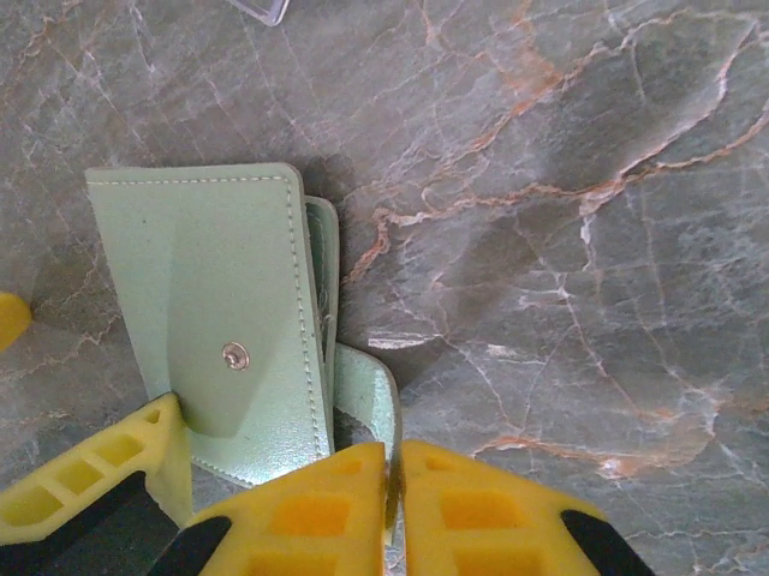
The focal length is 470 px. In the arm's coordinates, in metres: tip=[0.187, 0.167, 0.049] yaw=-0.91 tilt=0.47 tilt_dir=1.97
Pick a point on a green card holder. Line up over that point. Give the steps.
Green card holder: pixel (209, 325)
Going straight down, the gripper lands at: (451, 375)
Offset right in the picture: about -0.067 m
Offset up in the picture: about 0.008 m
Picture right, in the arm's axes = (cos(yaw), sin(yaw)) = (cos(-0.91), sin(-0.91)) = (0.614, -0.790)
Picture up, in the arm's axes = (-sin(yaw), cos(yaw)) = (0.790, 0.614)
Move = offset right * picture right + offset up * picture up = -0.067 * (0.614, -0.790) + 0.008 * (0.790, 0.614) = (-0.035, 0.058) m
New position = tip + move = (0.187, 0.167) + (-0.035, 0.058) = (0.152, 0.225) m
Length of the move = sqrt((-0.035)^2 + 0.058^2) = 0.068 m
Already lined up (within 0.02 m)? 0.068 >= 0.02, so no
